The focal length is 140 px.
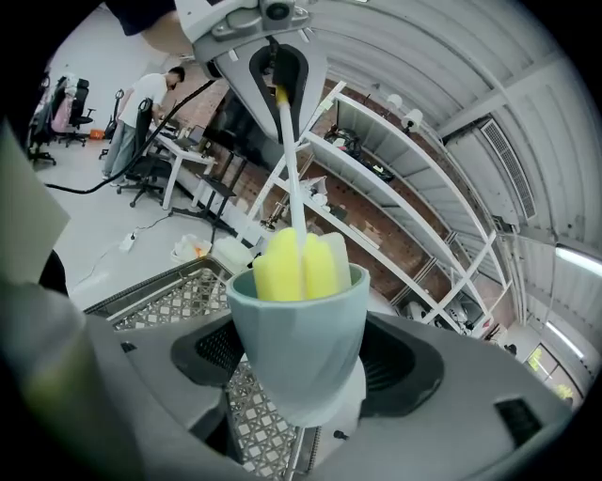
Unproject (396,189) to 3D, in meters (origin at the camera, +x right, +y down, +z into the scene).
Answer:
(1.090, -0.585, 1.410)

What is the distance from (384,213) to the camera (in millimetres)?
1519

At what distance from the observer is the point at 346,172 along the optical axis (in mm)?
1228

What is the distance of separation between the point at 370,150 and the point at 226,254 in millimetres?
1716

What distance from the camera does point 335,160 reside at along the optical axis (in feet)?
3.615

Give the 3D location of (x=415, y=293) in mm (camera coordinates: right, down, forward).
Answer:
(1564, 738, 1585)

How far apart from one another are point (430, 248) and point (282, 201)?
5.873ft

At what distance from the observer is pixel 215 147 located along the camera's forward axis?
1630mm

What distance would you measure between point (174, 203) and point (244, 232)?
1446mm

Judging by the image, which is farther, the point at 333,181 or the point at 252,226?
the point at 333,181

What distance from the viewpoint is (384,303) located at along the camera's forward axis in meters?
1.471

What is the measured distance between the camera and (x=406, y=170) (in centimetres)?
114.7

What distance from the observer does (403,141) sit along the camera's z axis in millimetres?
818

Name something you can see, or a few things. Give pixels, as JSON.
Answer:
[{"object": "brush", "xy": [293, 266]}]

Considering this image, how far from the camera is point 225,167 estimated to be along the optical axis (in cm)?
140.9

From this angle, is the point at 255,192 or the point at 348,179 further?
the point at 255,192

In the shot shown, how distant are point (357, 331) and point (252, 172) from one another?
1.993m
